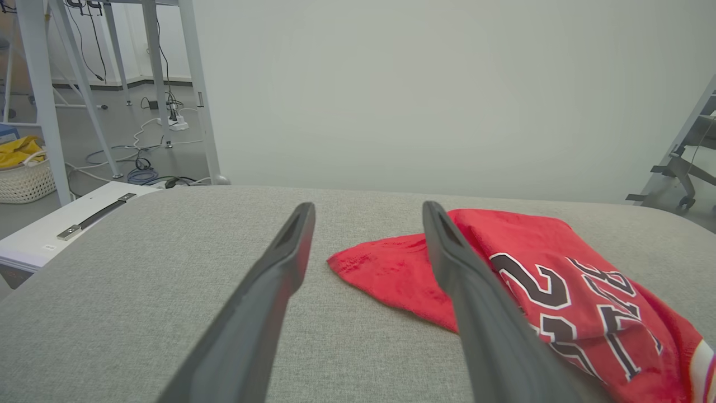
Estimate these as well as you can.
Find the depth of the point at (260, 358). Maybe 0.061 m.
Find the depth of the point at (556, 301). Maybe 0.221 m.
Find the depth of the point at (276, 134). Maybe 0.664 m.
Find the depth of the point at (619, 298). Maybe 0.225 m.
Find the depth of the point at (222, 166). Maybe 0.712 m.
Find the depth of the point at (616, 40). Maybe 0.554 m.
